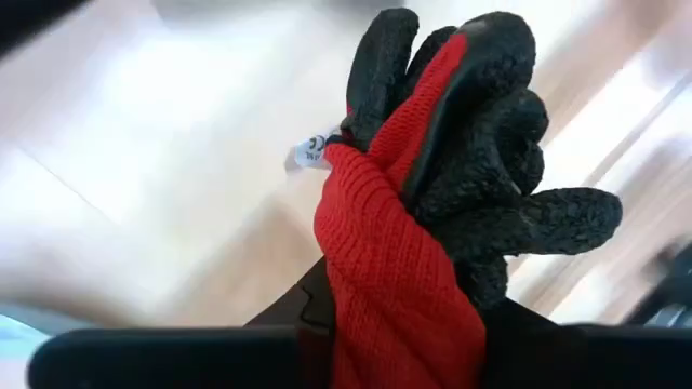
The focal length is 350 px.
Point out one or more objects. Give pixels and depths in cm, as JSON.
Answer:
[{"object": "red-and-black glove", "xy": [434, 205], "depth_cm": 7.4}]

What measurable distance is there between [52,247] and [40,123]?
0.194ft

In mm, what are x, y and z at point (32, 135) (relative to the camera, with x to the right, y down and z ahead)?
(-146, -29, 160)

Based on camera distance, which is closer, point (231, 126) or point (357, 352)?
point (357, 352)

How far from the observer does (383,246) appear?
0.067m

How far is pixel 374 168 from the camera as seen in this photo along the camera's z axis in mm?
78

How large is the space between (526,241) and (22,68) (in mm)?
213

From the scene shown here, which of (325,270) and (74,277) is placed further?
(74,277)

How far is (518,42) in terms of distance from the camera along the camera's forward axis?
0.079 meters

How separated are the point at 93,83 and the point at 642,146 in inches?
14.69

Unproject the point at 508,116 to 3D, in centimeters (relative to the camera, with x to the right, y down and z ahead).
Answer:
(3.6, -1.8, 7.8)

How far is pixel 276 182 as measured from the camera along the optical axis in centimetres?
19.5

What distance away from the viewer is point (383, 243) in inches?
2.63

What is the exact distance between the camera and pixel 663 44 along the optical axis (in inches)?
10.62

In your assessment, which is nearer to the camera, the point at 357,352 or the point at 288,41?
the point at 357,352

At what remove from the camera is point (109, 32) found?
164 mm

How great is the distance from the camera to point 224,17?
178 millimetres
